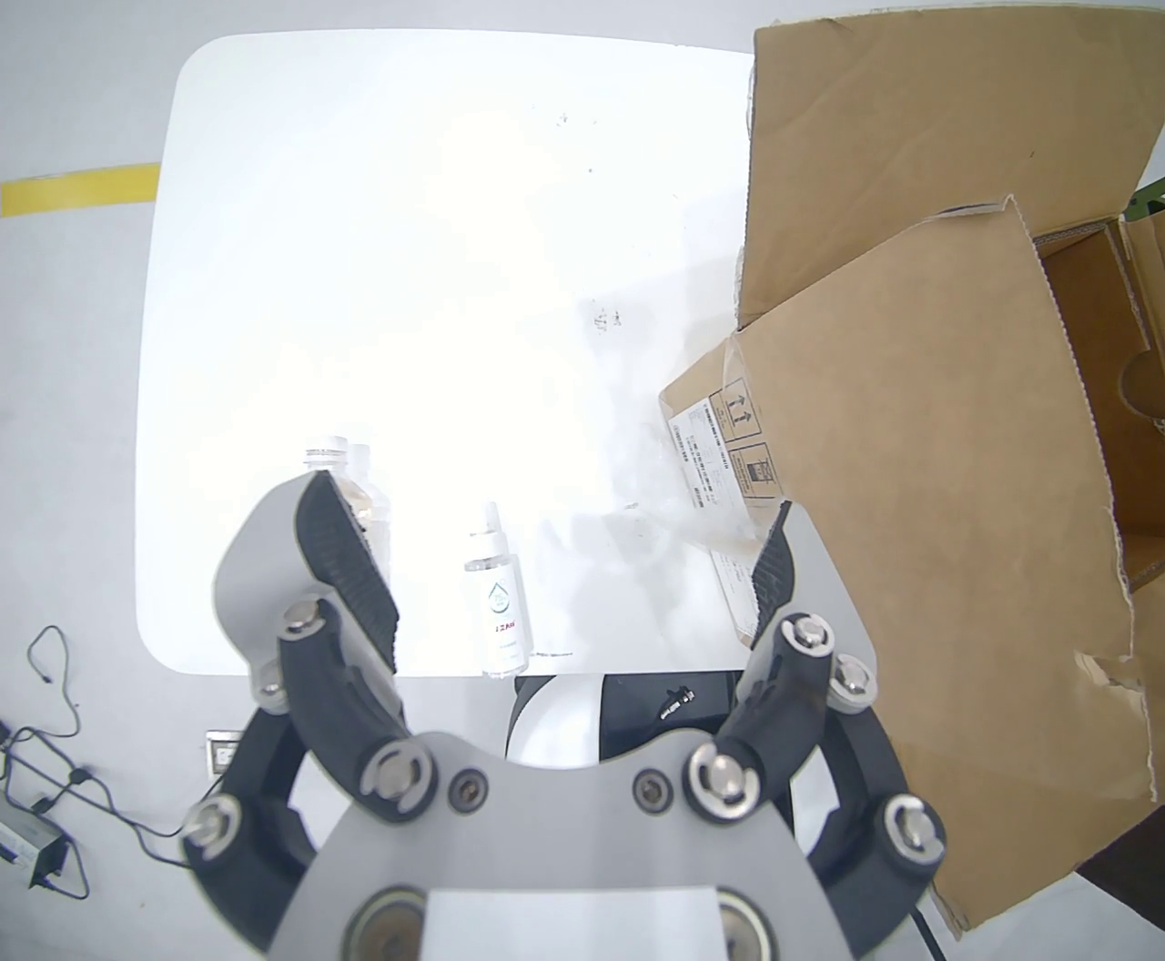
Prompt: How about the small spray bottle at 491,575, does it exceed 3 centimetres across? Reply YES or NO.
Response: YES

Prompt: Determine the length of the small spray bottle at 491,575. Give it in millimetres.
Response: Along its longest axis, the small spray bottle at 491,575 measures 127 millimetres.

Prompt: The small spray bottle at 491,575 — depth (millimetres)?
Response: The camera is separated from the small spray bottle at 491,575 by 338 millimetres.

